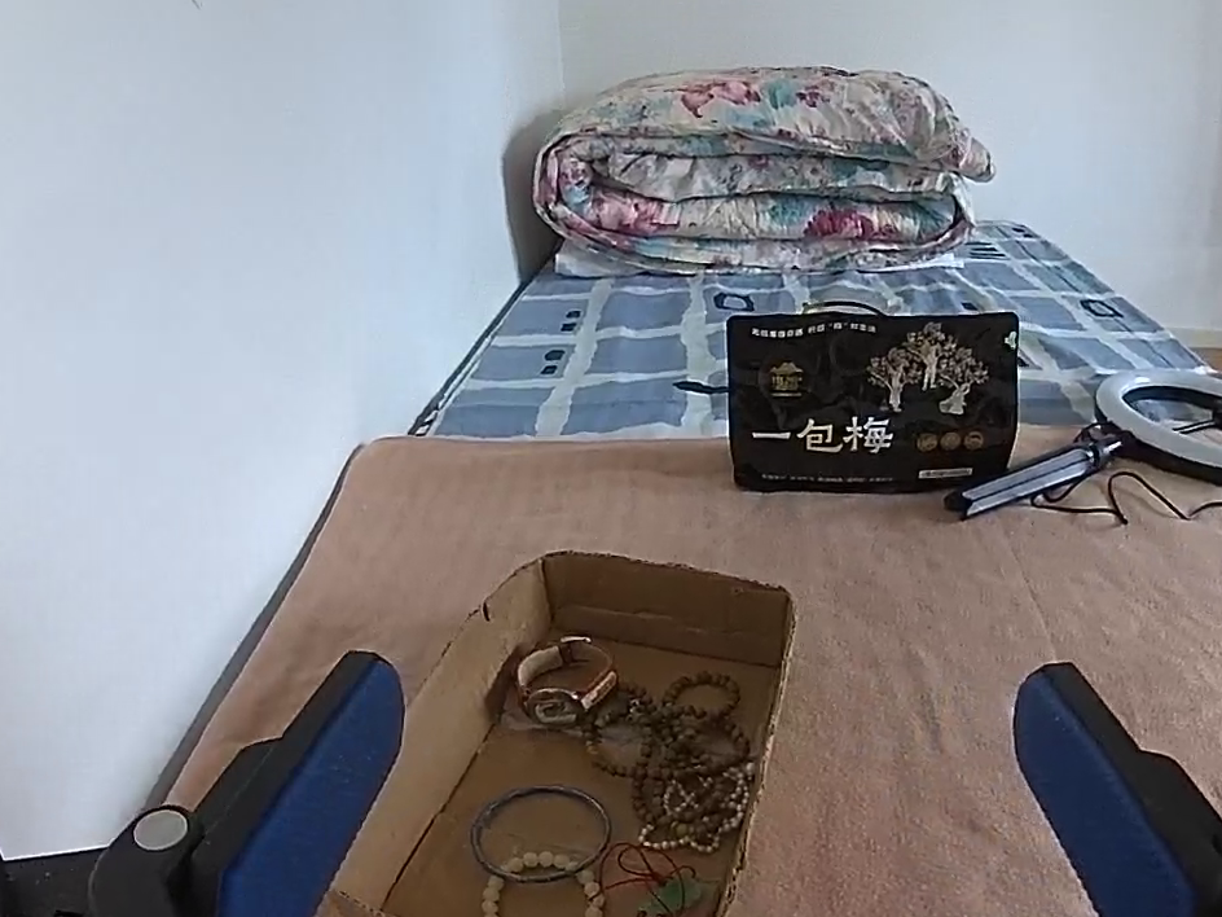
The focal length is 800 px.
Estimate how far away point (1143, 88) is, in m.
1.54
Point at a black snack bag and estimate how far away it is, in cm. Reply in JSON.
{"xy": [874, 406], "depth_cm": 62.5}
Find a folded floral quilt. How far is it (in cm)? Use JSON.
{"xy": [757, 172], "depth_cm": 122.4}
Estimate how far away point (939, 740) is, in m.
0.41
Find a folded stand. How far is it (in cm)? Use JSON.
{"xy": [1037, 472], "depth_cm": 62.9}
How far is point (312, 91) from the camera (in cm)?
58.5
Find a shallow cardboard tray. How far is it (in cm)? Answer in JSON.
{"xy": [453, 678], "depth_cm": 40.4}
